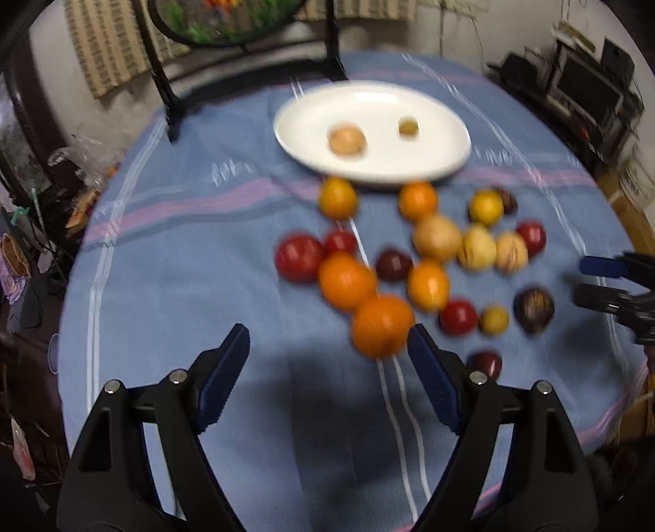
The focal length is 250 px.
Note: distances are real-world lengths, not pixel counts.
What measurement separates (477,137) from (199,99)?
51.0 cm

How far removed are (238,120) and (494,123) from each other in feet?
1.469

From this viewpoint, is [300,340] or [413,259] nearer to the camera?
[300,340]

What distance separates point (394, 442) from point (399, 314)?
9.6 cm

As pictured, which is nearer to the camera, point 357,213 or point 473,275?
point 473,275

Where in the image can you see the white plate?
[442, 164]

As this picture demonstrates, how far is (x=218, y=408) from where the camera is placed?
70 millimetres

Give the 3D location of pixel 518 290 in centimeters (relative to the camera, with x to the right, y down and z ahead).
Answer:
(18.7, 3.0, 19.2)

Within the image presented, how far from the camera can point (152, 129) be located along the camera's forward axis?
15.21 inches

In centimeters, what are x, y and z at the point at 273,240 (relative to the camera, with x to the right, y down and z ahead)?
(-5.1, -1.8, 23.5)

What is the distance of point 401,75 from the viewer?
0.417 m

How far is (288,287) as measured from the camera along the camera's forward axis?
0.684ft

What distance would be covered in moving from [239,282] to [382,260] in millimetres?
124

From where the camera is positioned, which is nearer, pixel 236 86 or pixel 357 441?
pixel 357 441

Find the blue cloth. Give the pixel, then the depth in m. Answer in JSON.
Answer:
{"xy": [184, 307], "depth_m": 0.203}

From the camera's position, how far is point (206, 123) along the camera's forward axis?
0.370 m

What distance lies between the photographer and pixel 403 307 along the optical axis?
160 millimetres

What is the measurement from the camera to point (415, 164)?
27.3 cm

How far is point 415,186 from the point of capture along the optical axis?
0.731ft
